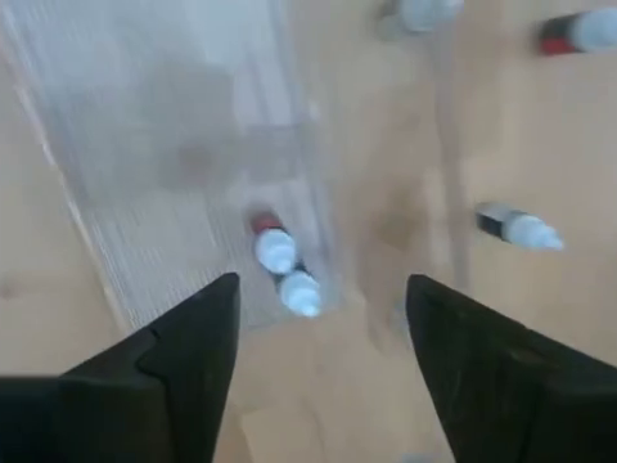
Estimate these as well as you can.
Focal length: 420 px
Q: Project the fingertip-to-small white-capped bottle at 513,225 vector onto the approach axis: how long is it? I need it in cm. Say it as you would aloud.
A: twelve centimetres
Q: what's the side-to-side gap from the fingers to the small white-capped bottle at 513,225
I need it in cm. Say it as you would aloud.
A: right eleven centimetres
